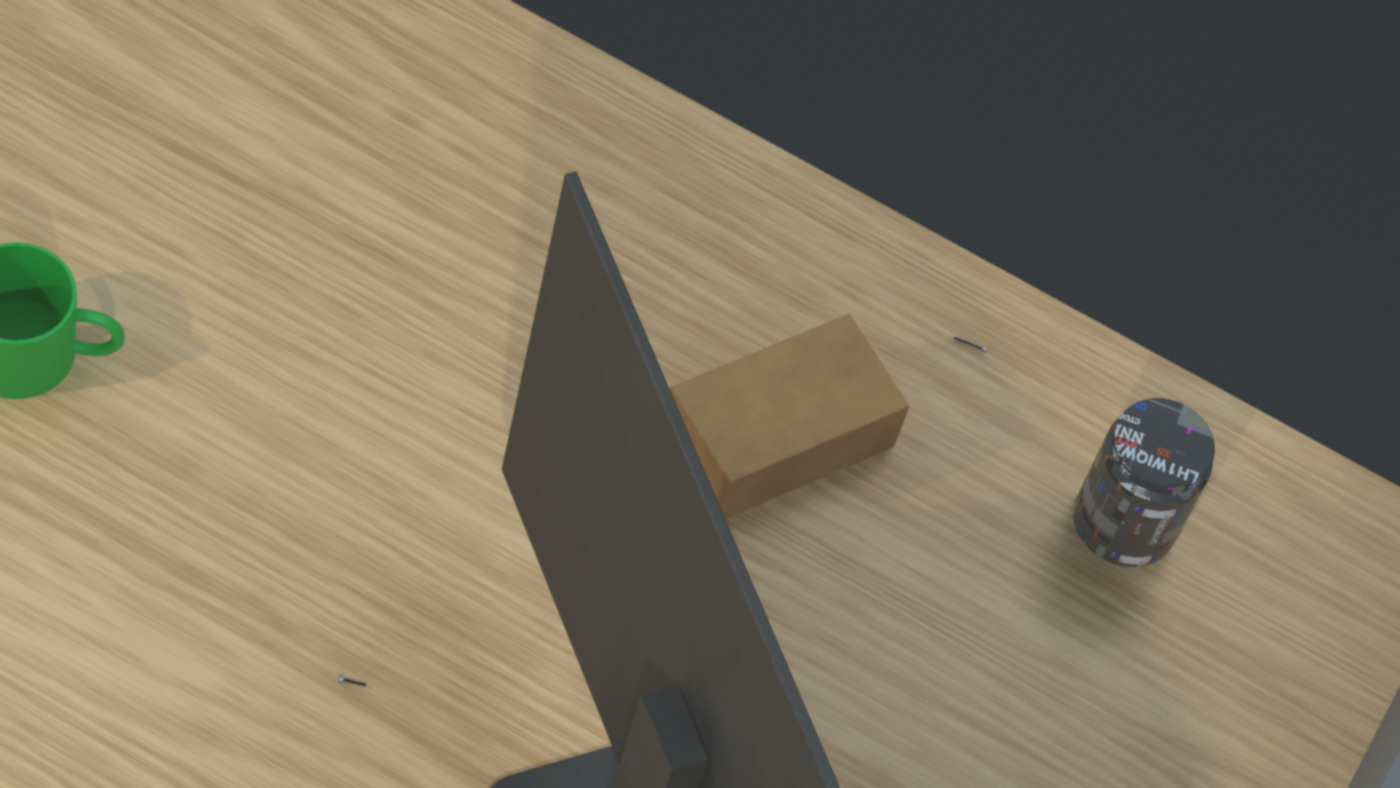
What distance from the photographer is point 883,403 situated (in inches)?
109.58

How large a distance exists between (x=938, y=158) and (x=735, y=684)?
5.845 ft

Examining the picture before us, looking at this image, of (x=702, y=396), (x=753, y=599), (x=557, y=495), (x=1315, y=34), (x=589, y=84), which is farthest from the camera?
(x=1315, y=34)

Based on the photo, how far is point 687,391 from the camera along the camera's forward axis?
9.065 ft

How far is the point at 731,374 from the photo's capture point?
9.109 ft

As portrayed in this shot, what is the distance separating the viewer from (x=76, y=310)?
2713 millimetres

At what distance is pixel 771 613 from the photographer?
2.749m

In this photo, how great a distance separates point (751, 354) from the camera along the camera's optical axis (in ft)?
9.147

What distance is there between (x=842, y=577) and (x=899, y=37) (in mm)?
1403

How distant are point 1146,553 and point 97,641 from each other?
77.1 cm

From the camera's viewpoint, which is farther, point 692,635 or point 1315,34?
point 1315,34

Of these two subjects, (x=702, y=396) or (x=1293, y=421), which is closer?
(x=702, y=396)

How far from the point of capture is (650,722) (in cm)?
238.0

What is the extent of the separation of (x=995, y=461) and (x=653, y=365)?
60.8 cm

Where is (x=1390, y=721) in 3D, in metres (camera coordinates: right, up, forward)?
(0.494, -0.234, 2.689)

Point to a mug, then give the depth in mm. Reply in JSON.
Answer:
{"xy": [42, 322], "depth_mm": 2777}

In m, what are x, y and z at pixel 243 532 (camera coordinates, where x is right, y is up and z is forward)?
(-0.330, -0.100, 2.718)

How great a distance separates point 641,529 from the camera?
239.0cm
